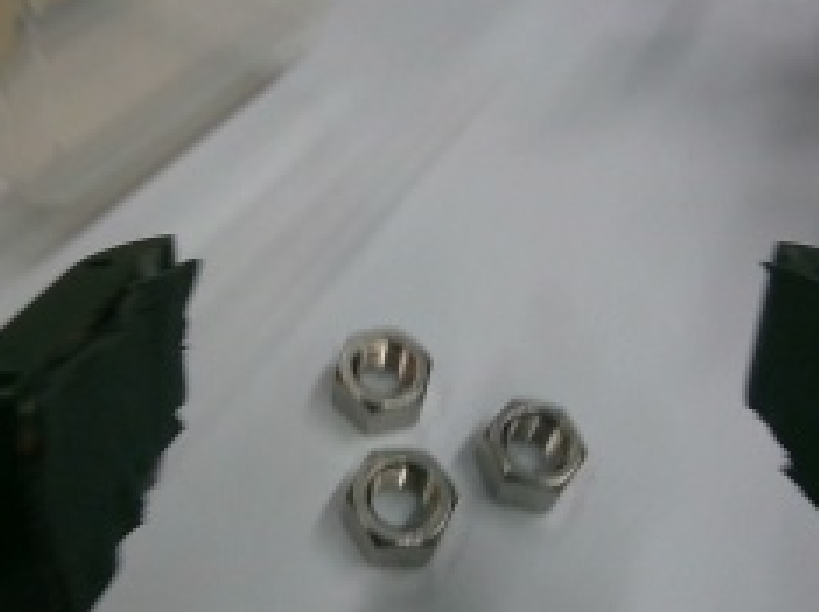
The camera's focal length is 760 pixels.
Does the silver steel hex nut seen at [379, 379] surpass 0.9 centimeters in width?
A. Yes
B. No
A
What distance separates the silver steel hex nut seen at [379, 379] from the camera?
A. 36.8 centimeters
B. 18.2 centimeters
B
